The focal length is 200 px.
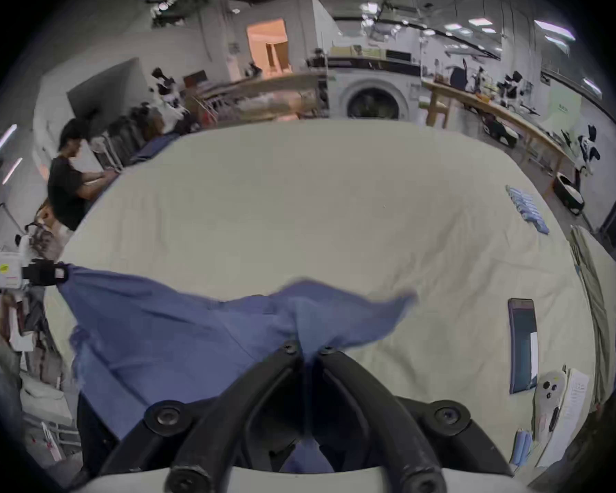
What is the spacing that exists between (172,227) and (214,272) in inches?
8.01

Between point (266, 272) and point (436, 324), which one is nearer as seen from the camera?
point (436, 324)

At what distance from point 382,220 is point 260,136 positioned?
0.57m

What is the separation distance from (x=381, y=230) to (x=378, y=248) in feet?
0.13

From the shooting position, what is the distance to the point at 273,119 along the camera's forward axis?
1265 millimetres

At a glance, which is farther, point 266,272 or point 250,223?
point 250,223

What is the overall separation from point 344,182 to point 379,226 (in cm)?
14.3

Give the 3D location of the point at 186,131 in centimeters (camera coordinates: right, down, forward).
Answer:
(-216.2, -208.5, 267.5)

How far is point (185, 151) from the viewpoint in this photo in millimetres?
688

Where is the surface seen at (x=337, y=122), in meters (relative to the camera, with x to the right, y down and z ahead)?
(0.115, -0.482, 0.664)

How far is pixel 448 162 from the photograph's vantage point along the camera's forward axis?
0.45 metres

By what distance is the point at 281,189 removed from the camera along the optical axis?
42.3 cm

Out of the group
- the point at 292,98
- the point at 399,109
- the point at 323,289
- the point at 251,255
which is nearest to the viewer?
the point at 323,289

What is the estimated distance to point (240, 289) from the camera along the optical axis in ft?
0.94

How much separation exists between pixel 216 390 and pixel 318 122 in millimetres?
857

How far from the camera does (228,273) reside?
0.31m

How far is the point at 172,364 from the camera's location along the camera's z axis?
0.20m

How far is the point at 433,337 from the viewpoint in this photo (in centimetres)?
21.2

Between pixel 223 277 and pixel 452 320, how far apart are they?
0.36m

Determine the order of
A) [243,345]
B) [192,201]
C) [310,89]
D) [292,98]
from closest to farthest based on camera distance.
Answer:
[243,345] < [192,201] < [310,89] < [292,98]

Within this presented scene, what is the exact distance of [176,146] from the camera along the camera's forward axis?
29.90 inches

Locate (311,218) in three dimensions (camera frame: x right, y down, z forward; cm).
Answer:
(0.6, -5.1, 36.0)

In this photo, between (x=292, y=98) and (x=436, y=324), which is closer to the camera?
(x=436, y=324)
